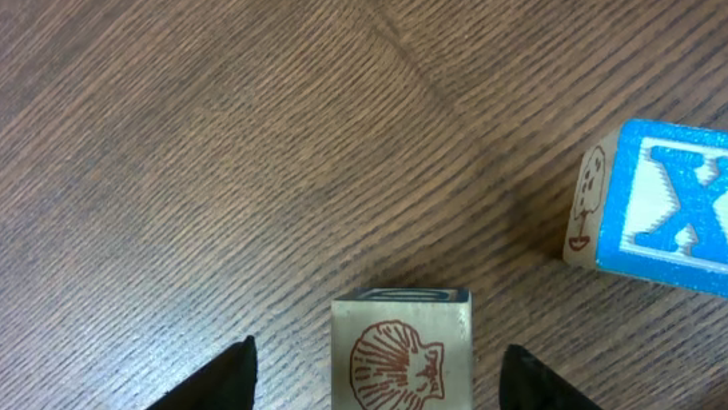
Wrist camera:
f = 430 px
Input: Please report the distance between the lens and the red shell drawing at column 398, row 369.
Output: 8.8 cm
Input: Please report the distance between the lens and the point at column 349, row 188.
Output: 12.6 cm
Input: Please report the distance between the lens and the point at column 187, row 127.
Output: 14.2 cm
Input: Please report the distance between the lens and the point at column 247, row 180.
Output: 13.5 cm
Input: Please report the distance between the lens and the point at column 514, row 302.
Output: 11.2 cm
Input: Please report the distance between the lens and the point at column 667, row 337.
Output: 10.2 cm
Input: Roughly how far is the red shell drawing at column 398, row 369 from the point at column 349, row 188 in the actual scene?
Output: 5.5 cm
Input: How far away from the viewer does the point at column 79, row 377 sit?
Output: 14.4 cm
